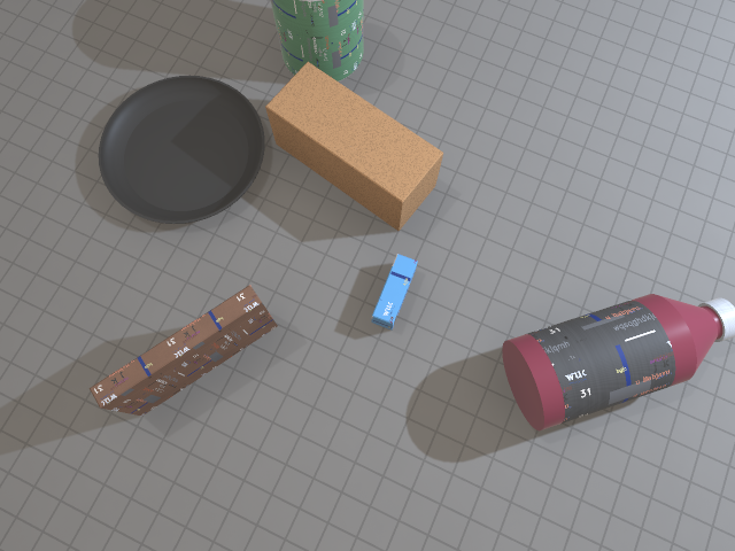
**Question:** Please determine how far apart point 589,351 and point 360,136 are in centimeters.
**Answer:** 22.6 centimeters

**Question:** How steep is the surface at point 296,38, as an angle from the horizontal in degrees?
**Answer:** 90°

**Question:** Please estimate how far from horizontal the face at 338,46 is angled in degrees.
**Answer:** 90°

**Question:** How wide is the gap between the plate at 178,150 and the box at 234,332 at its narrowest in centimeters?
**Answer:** 8.8 centimeters

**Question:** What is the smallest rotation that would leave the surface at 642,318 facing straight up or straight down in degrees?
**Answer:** 29°

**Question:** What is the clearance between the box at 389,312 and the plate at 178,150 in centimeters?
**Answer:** 13.4 centimeters

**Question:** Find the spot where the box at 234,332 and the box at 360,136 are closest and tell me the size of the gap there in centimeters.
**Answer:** 11.7 centimeters

